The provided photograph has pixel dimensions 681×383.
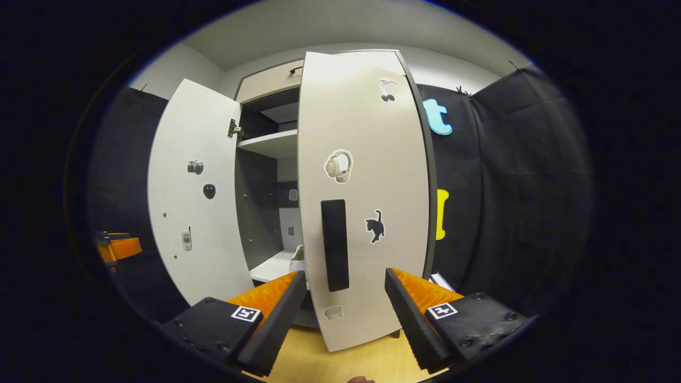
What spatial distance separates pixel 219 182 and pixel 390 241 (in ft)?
1.38

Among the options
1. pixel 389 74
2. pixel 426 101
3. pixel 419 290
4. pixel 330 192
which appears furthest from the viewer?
pixel 426 101

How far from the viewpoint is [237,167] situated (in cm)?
43.1

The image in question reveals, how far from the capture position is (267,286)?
0.10 meters

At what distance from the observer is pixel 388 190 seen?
0.997ft

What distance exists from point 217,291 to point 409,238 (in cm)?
47.7

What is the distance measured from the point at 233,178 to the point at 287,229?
36.8 centimetres

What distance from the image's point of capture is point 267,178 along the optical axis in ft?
1.99

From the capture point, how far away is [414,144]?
1.048 ft

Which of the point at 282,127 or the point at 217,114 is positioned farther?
the point at 282,127

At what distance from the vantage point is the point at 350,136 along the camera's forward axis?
283 mm

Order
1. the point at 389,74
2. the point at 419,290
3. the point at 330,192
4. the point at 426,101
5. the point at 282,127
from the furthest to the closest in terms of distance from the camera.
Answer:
the point at 426,101, the point at 282,127, the point at 389,74, the point at 330,192, the point at 419,290

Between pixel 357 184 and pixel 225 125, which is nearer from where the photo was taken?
pixel 357 184

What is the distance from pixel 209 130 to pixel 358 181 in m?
0.38

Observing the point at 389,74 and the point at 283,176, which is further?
the point at 283,176

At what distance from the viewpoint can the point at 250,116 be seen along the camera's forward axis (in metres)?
0.45

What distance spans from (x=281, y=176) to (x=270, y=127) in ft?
0.78

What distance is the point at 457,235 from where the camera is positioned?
0.84 metres

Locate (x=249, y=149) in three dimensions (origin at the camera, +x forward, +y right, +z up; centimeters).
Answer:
(47.7, -29.5, 16.7)

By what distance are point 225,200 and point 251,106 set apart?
34.0 centimetres

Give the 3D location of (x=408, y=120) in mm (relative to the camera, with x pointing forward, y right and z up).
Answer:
(317, 144, 184)

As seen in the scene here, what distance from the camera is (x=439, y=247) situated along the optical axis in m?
0.85

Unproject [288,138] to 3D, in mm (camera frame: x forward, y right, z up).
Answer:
(427, -146, 176)
